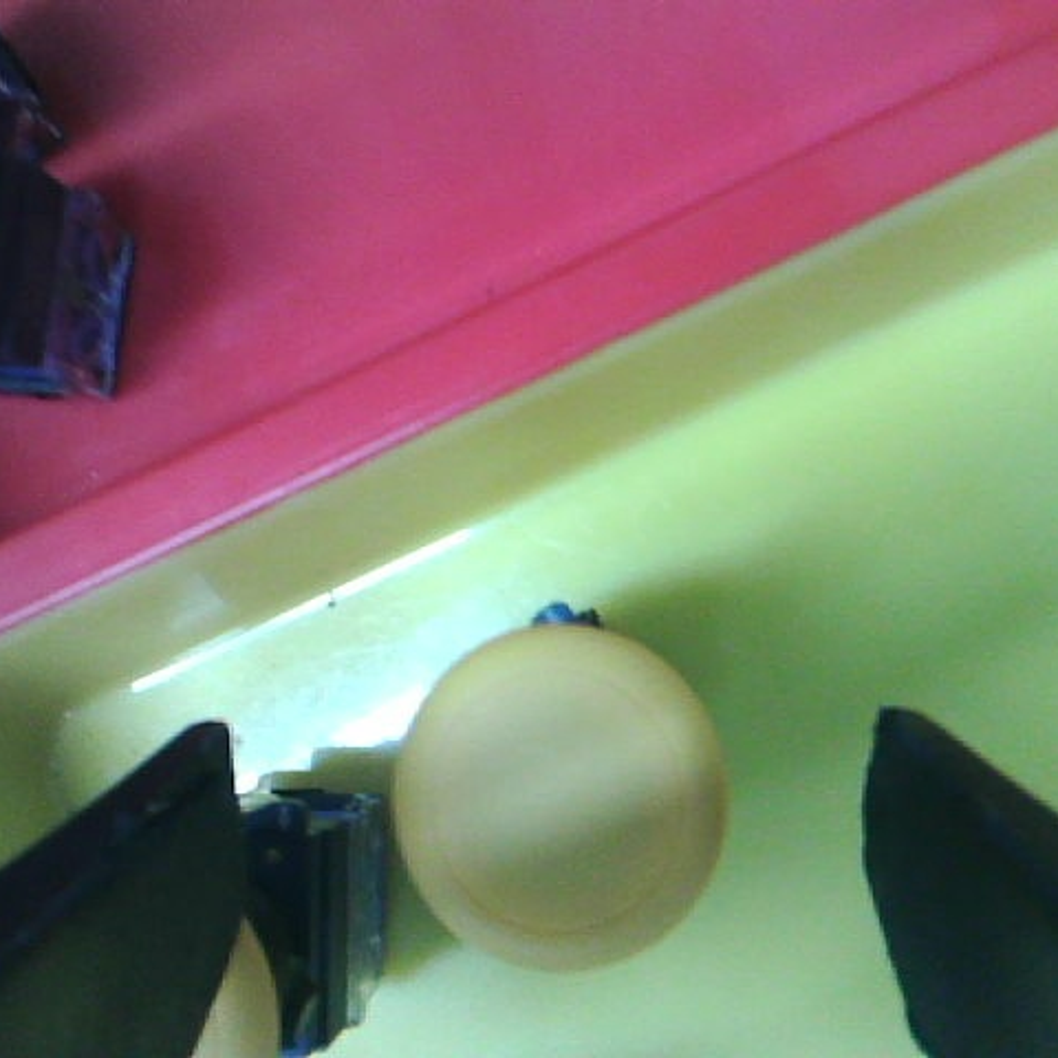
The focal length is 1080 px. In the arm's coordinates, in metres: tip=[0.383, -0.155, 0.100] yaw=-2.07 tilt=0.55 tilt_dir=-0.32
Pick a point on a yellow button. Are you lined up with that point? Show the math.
Yellow button: pixel (560, 794)
Going straight down, the gripper lands at: (582, 798)
Error right in the picture ≈ -0.002 m
Error up in the picture ≈ 0.000 m
Picture right, in the arm's axes = (cos(yaw), sin(yaw)) = (cos(-2.07), sin(-2.07)) = (-0.479, -0.878)
Picture up, in the arm's axes = (-sin(yaw), cos(yaw)) = (0.878, -0.479)
Move = error right × picture right + error up × picture up = -0.002 × (-0.479, -0.878) + 0.000 × (0.878, -0.479) = (0.001, 0.002) m
Goal = tip + move = (0.383, -0.155) + (0.001, 0.002) = (0.384, -0.153) m
Length of the move = √(0.001² + 0.002²) = 0.002 m
Lined up (within 0.02 m)? 0.002 < 0.02, so yes
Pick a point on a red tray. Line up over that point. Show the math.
Red tray: pixel (397, 208)
Going straight down, the gripper lands at: (582, 798)
Error right in the picture ≈ -0.039 m
Error up in the picture ≈ 0.105 m
Picture right, in the arm's axes = (cos(yaw), sin(yaw)) = (cos(-2.07), sin(-2.07)) = (-0.479, -0.878)
Picture up, in the arm's axes = (-sin(yaw), cos(yaw)) = (0.878, -0.479)
Move = error right × picture right + error up × picture up = -0.039 × (-0.479, -0.878) + 0.105 × (0.878, -0.479) = (0.111, -0.016) m
Goal = tip + move = (0.383, -0.155) + (0.111, -0.016) = (0.494, -0.171) m
Length of the move = √(0.111² + (-0.016)²) = 0.112 m
Lined up before moving (within 0.02 m)? 0.112 ≥ 0.02, so no
